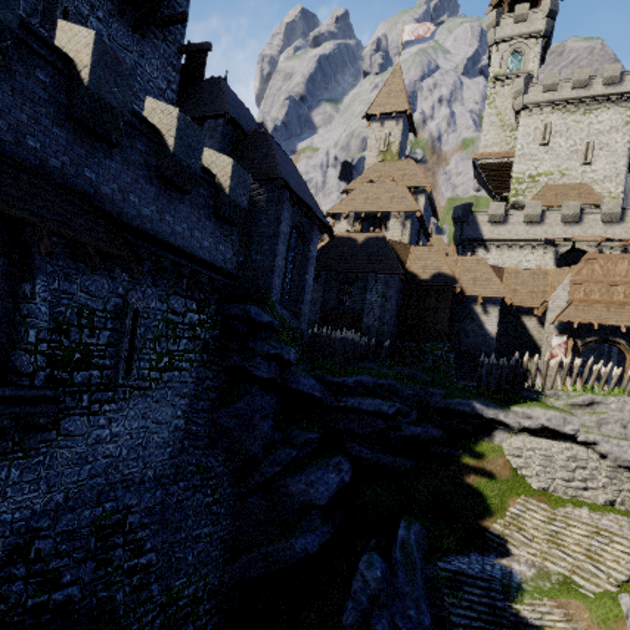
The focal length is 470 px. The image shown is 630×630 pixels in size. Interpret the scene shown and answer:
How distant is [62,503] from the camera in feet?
35.0

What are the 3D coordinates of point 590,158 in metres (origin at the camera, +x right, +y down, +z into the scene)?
(26.89, -15.15, 52.75)

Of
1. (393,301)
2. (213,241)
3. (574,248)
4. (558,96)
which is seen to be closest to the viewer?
(213,241)

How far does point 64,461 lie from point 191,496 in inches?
226

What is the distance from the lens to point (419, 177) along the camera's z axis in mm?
40610

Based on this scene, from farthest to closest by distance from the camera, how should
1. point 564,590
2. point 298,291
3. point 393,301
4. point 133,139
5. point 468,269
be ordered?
1. point 468,269
2. point 393,301
3. point 298,291
4. point 564,590
5. point 133,139

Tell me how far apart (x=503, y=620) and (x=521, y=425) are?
417 inches

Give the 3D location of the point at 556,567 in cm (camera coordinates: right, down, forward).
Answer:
(925, 987, 1887)

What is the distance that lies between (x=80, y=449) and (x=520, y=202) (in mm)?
53104

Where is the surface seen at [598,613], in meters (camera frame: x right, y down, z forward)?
(9.41, 10.10, 16.41)

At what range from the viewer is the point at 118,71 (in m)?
10.6

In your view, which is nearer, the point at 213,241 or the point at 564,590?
the point at 213,241

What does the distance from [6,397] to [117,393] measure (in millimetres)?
3813

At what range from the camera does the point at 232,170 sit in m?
15.5

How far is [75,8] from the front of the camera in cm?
1697

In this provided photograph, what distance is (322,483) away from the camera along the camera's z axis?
741 inches

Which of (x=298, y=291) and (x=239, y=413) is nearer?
(x=239, y=413)

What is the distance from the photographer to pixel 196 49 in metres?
22.2

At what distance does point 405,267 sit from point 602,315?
39.6 feet

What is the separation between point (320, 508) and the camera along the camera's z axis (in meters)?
18.9

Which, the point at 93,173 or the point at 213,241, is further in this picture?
the point at 213,241

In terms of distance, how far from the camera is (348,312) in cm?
3096

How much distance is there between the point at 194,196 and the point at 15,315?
6.62 m
